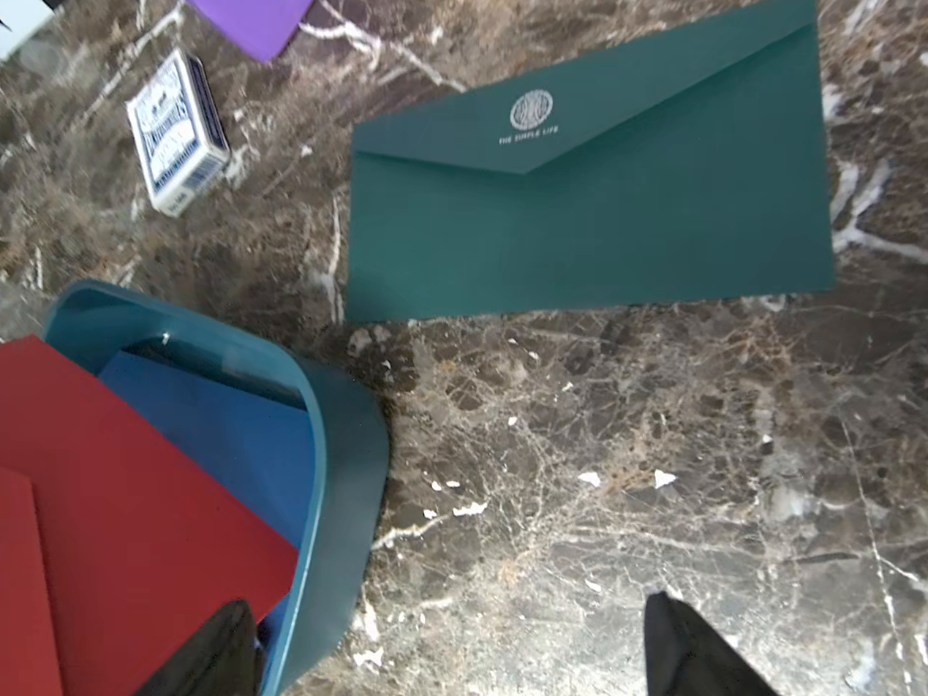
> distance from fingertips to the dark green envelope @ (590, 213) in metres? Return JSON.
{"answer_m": 0.173}
